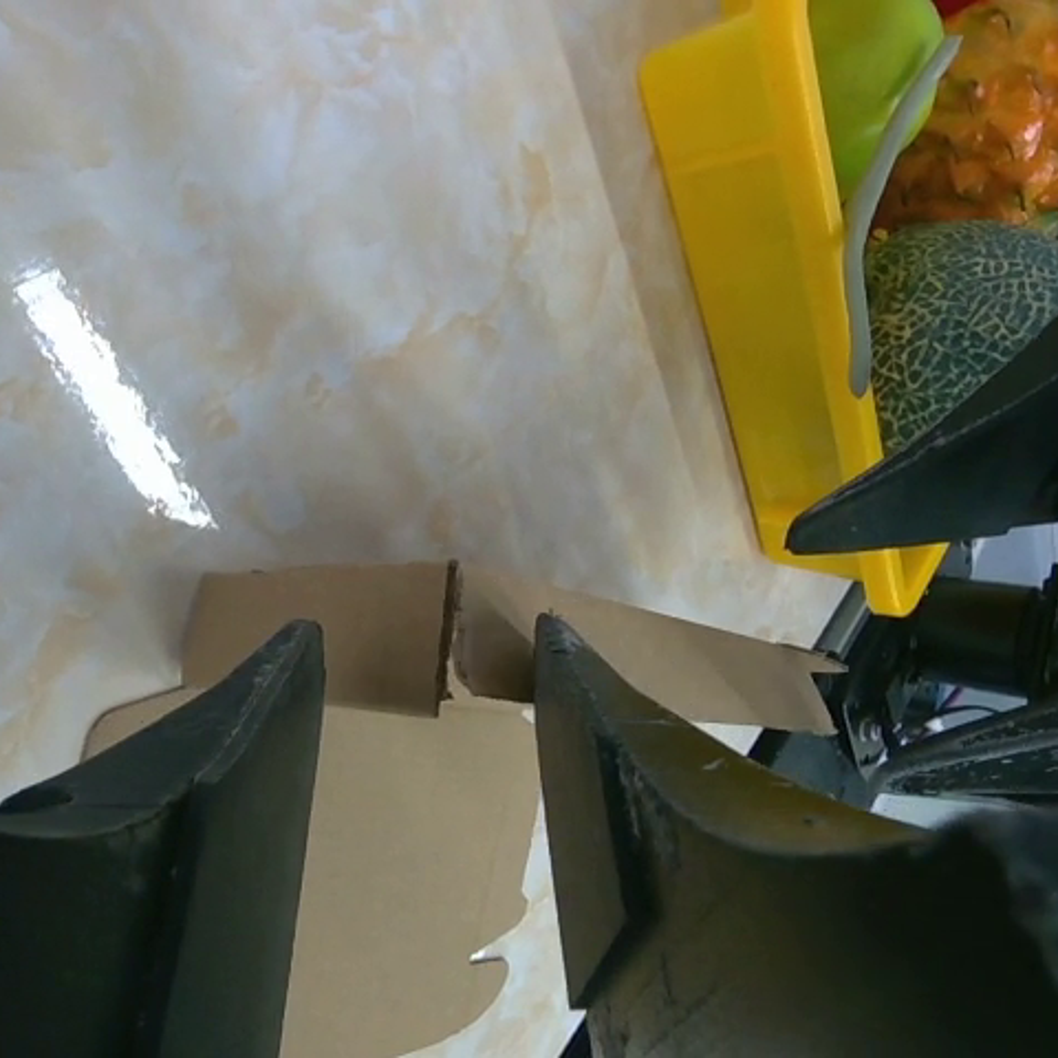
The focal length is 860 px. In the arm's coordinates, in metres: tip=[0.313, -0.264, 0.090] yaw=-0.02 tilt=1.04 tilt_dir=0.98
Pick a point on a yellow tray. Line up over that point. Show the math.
Yellow tray: pixel (732, 104)
Where the gripper would land: (424, 641)
Offset right in the image ≈ 0.163 m
Offset up in the image ≈ 0.148 m
Image right, in the arm's axes = (cos(yaw), sin(yaw)) = (cos(-0.02), sin(-0.02)) = (1.000, -0.020)
Image up, in the arm's axes = (-sin(yaw), cos(yaw)) = (0.020, 1.000)
Move = offset right × image right + offset up × image up = 0.163 × (1.000, -0.020) + 0.148 × (0.020, 1.000) = (0.166, 0.145) m
Target = tip + move = (0.313, -0.264) + (0.166, 0.145) = (0.479, -0.119) m
Length of the move = √(0.166² + 0.145²) = 0.220 m
Lined up to begin with (within 0.02 m)? 0.220 ≥ 0.02, so no
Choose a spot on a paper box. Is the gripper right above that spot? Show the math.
Paper box: pixel (430, 781)
Where the gripper would land: (424, 641)
Offset right in the image ≈ 0.073 m
Offset up in the image ≈ -0.064 m
Image right, in the arm's axes = (cos(yaw), sin(yaw)) = (cos(-0.02), sin(-0.02)) = (1.000, -0.020)
Image up, in the arm's axes = (-sin(yaw), cos(yaw)) = (0.020, 1.000)
Move = offset right × image right + offset up × image up = 0.073 × (1.000, -0.020) + (-0.064) × (0.020, 1.000) = (0.072, -0.065) m
Target = tip + move = (0.313, -0.264) + (0.072, -0.065) = (0.385, -0.329) m
Length of the move = √(0.072² + (-0.065)²) = 0.097 m
Lined up (within 0.02 m)? 0.097 ≥ 0.02, so no
